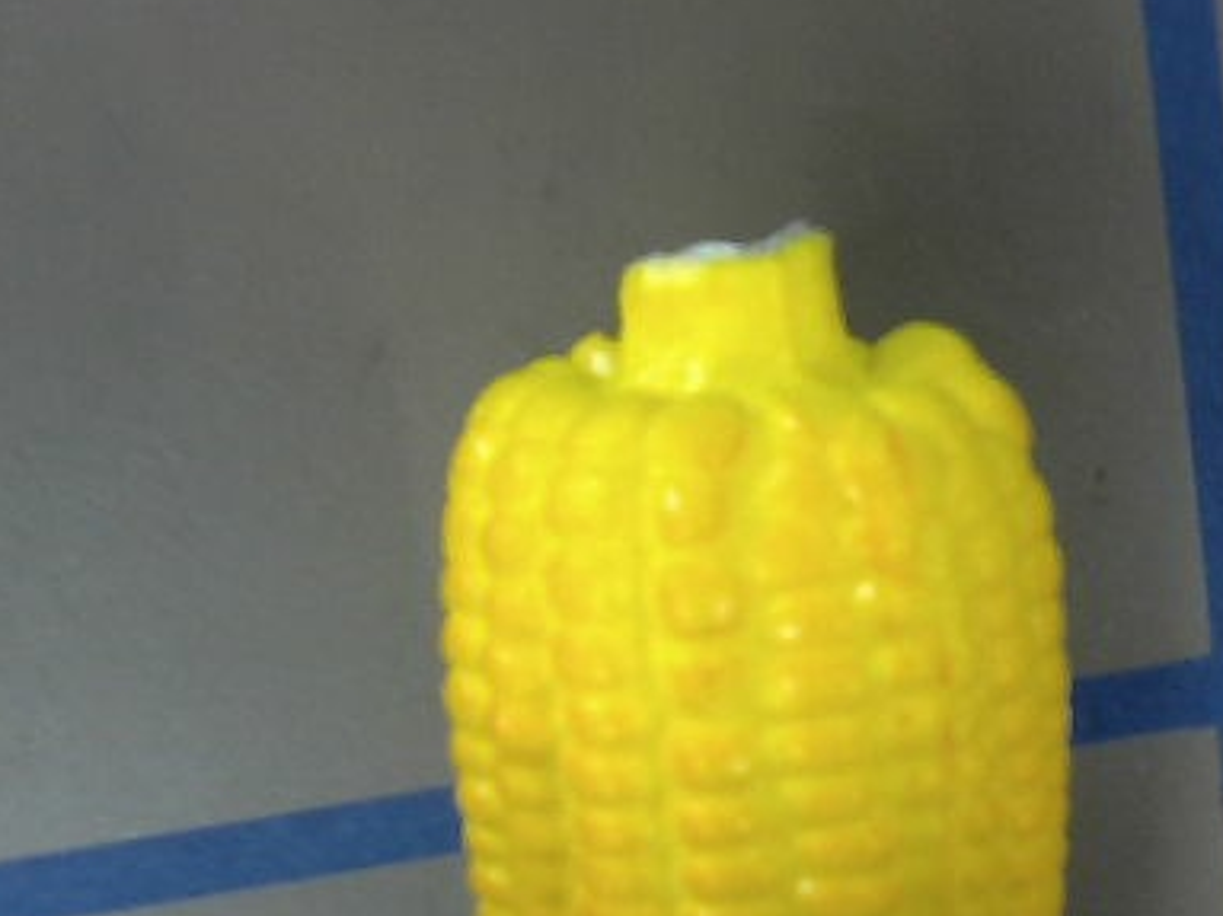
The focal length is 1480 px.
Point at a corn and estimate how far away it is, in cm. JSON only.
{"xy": [758, 633], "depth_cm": 10.1}
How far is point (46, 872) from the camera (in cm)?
20.9
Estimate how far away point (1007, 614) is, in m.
0.106
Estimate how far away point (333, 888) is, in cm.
21.1
